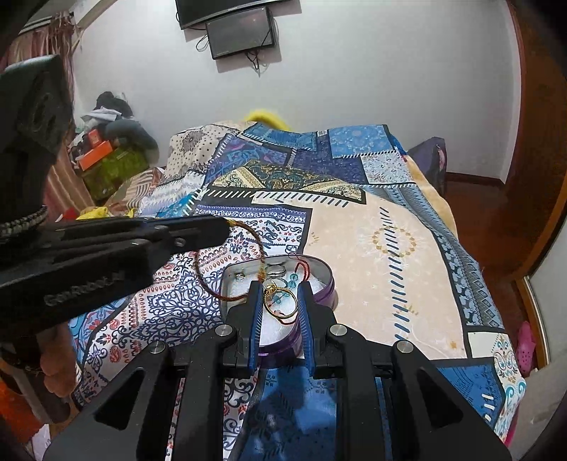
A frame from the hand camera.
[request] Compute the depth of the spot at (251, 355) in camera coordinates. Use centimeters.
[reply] 6.9cm
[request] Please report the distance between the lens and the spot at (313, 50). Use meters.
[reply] 0.936m
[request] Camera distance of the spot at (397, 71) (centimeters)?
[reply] 90.2cm
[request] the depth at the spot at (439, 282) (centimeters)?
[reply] 17.0cm
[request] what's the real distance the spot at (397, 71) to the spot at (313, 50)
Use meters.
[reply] 0.529m
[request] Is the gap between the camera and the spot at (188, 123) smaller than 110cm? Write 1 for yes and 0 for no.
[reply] 0
